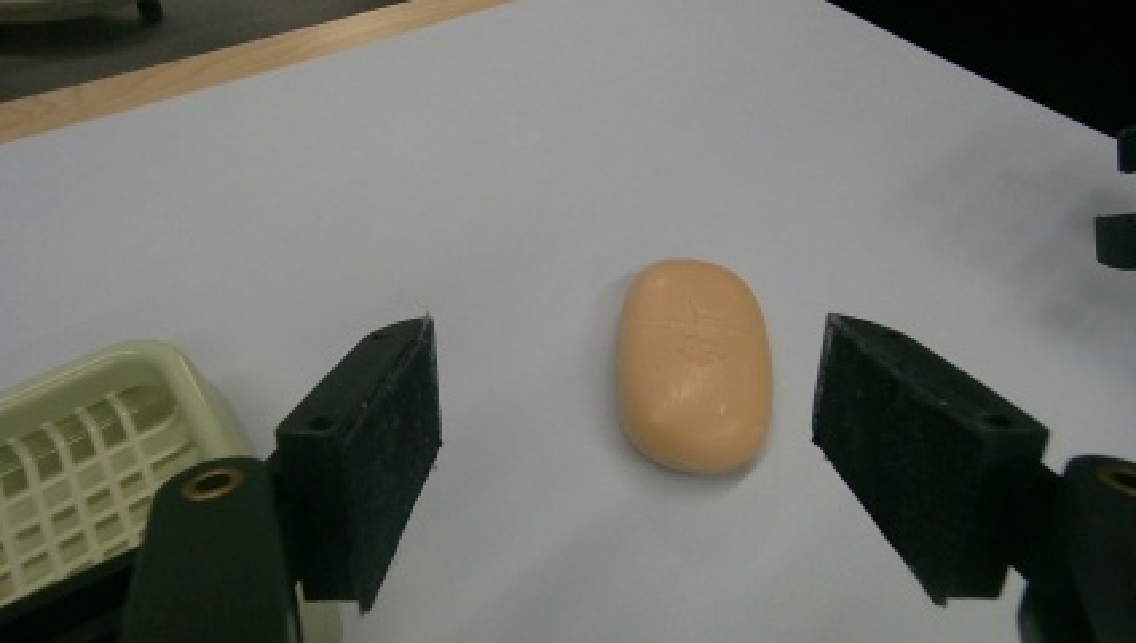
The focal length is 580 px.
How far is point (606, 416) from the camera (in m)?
0.215
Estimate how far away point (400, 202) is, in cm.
27.7
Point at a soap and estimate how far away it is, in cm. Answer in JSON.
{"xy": [695, 365], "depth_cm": 20.0}
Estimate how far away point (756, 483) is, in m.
0.202
